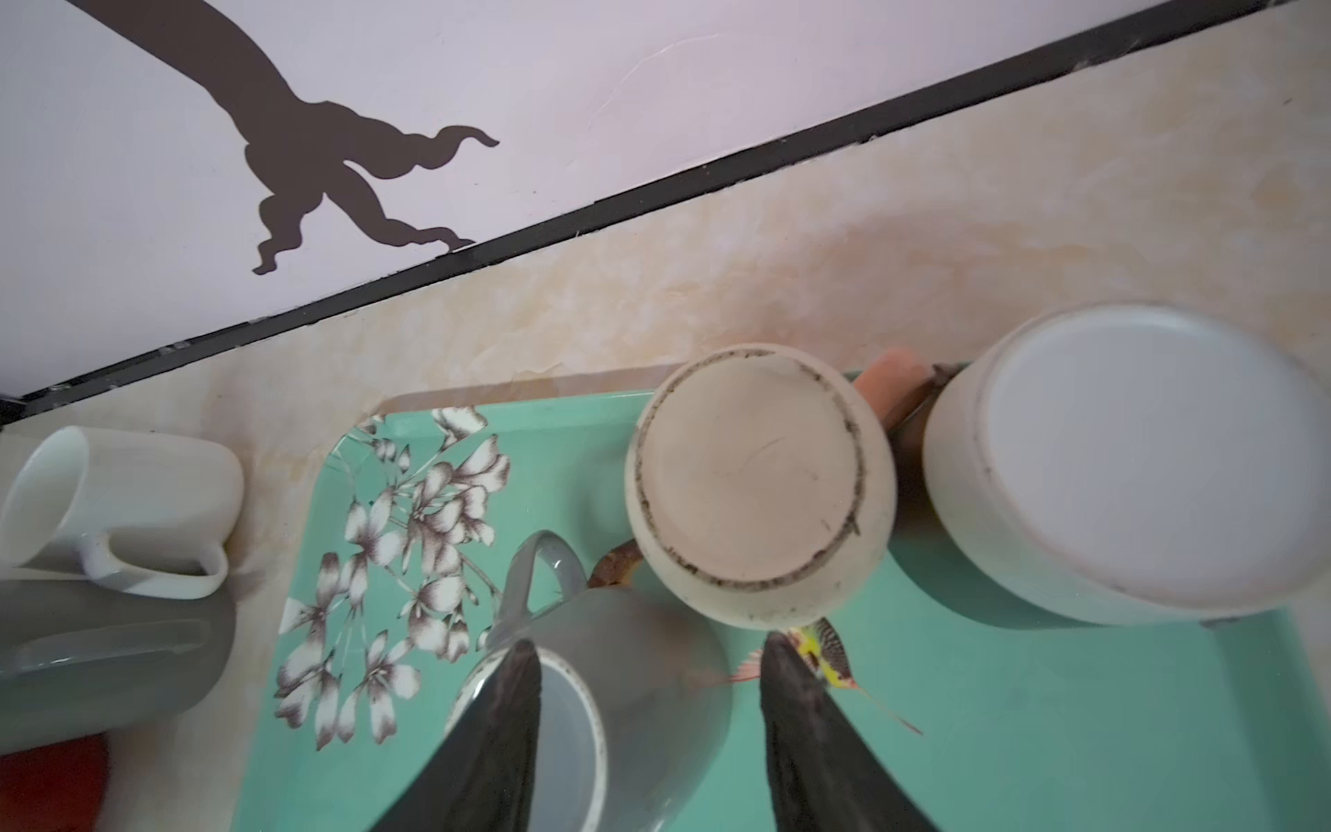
A gripper closing on the beige mug at x=755, y=484 needs an opening of about 8 centimetres.
From where the picture was taken, the beige mug at x=755, y=484 is about 14 centimetres away.
A straight line from the tray at x=1045, y=720 to the upside-down grey mug at x=670, y=720 would be 14 centimetres long.
